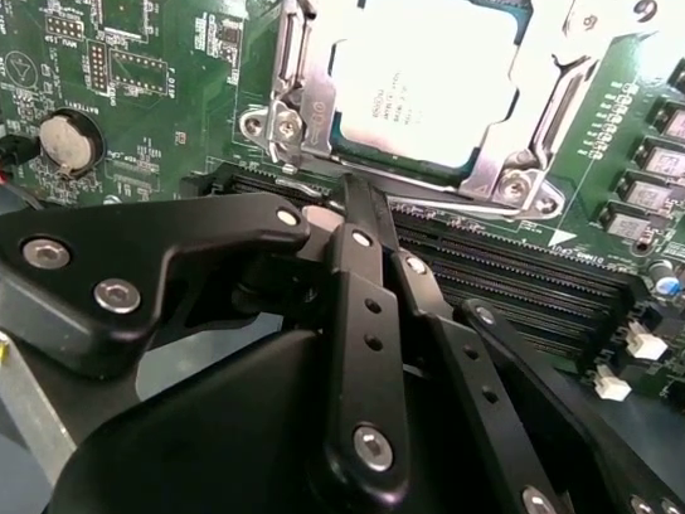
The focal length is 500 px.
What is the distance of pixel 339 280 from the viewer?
97 millimetres

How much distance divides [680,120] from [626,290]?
0.180ft

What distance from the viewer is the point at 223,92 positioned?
0.506ft

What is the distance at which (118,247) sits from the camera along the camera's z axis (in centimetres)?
7.8

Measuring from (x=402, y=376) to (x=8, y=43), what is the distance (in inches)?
6.76

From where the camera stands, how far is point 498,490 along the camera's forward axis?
0.07 meters

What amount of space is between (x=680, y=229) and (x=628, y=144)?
0.03 metres

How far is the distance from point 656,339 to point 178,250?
0.14m

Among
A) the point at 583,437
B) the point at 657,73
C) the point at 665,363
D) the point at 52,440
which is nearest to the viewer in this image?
the point at 52,440

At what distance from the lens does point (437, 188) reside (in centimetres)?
15.2

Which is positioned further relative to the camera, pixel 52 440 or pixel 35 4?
pixel 35 4

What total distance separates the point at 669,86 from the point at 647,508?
103 mm

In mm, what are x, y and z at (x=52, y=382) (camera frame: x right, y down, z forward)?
(-39, 17, 65)

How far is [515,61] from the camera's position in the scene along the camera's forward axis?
0.13m

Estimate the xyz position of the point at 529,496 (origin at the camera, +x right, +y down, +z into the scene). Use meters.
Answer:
(0.025, 0.032, 0.069)

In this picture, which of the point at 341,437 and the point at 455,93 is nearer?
the point at 341,437

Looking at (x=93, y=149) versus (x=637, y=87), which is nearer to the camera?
(x=637, y=87)

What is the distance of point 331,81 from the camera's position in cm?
13.9

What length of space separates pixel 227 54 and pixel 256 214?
0.229 feet

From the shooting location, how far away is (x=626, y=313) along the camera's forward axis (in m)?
0.16

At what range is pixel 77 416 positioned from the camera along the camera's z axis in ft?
0.21

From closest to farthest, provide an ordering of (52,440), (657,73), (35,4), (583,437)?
(52,440) < (583,437) < (657,73) < (35,4)

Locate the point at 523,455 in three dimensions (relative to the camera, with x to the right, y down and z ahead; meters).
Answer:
(0.027, 0.030, 0.077)
